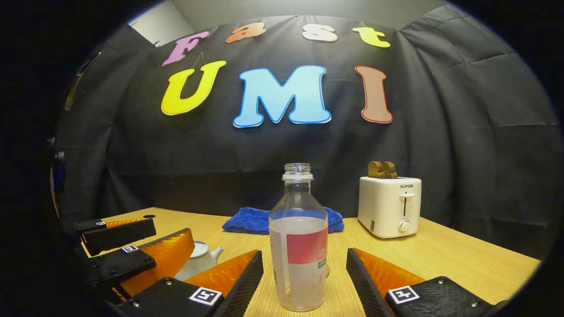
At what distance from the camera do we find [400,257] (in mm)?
222

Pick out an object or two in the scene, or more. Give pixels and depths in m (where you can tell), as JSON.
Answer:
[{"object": "blue cloth", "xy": [251, 219], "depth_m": 0.475}, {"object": "water bottle", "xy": [298, 244]}, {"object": "white toaster", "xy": [390, 206], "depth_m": 0.315}]

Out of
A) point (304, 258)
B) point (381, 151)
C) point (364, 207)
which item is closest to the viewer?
point (304, 258)

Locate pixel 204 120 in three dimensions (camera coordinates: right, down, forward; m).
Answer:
(-0.319, -0.182, 0.656)

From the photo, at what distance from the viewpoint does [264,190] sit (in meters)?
0.602

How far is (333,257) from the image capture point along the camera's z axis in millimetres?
274

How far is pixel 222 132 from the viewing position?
0.640m

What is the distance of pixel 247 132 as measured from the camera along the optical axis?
626mm

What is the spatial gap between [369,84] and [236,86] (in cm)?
53.4

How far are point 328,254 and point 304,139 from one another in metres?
0.425

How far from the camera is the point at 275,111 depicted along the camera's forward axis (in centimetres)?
62.0

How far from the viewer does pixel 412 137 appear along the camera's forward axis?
0.542 m

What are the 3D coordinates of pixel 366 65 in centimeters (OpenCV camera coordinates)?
(34.6, -48.3, 60.3)

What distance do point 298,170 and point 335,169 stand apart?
1.467 feet

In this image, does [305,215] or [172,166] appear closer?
[305,215]

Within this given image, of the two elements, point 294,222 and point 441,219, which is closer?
point 294,222

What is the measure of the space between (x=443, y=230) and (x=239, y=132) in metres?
0.751

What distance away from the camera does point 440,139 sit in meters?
0.520
